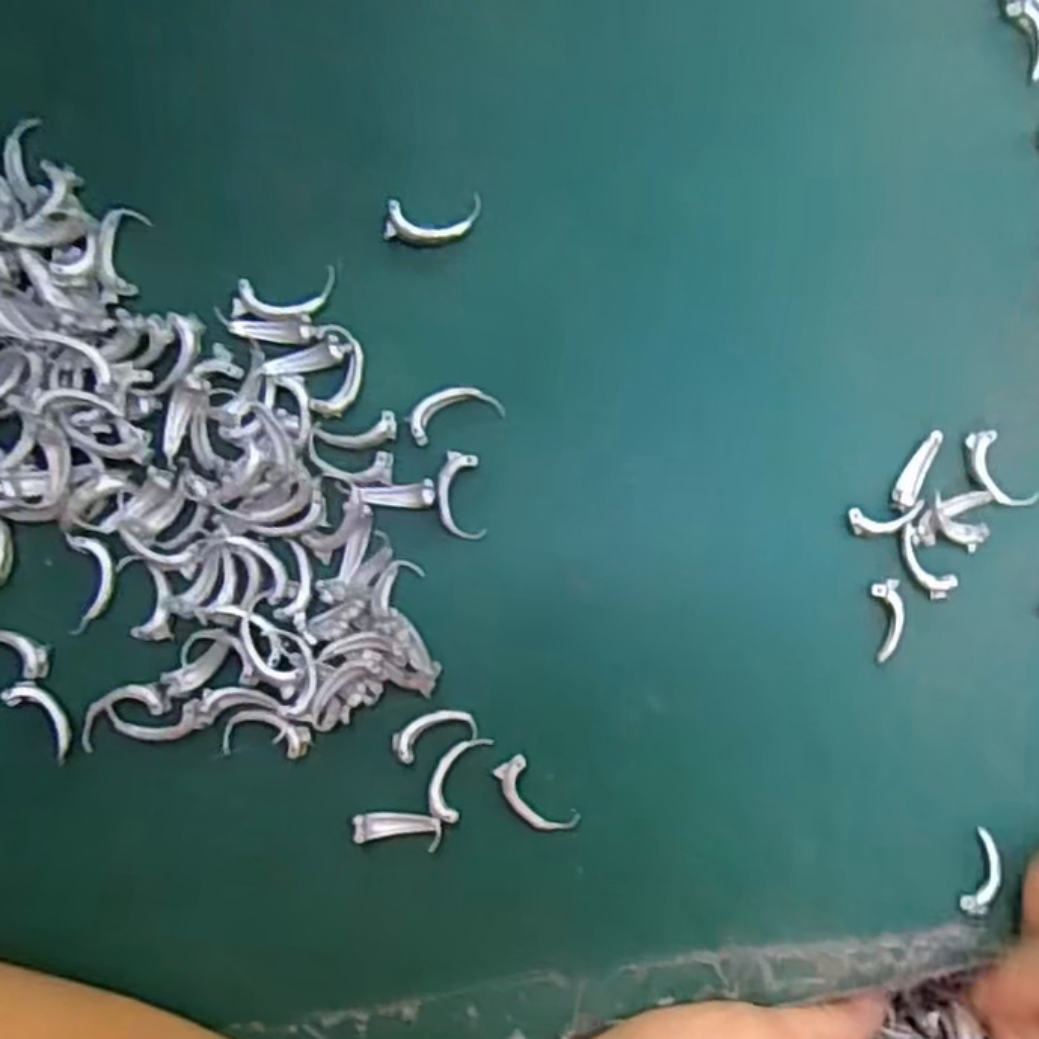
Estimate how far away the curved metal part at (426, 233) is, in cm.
23.8
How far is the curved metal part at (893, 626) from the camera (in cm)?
24.3
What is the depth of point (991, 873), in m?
0.242
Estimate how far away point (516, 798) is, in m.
0.236
